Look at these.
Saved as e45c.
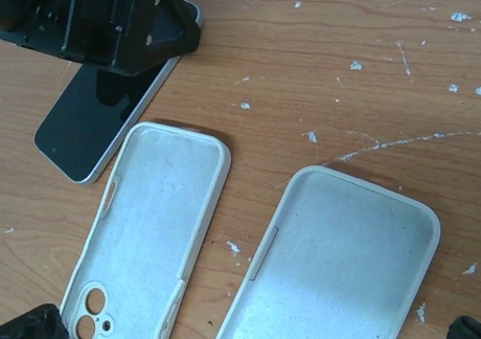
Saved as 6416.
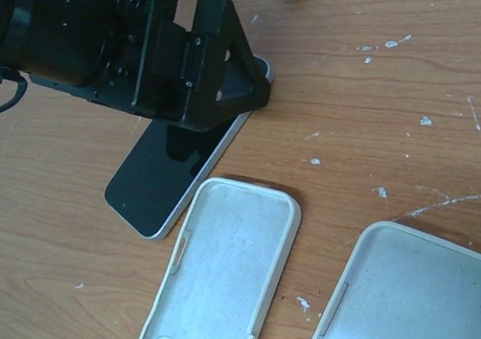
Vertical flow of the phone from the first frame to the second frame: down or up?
down
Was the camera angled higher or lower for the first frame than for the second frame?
lower
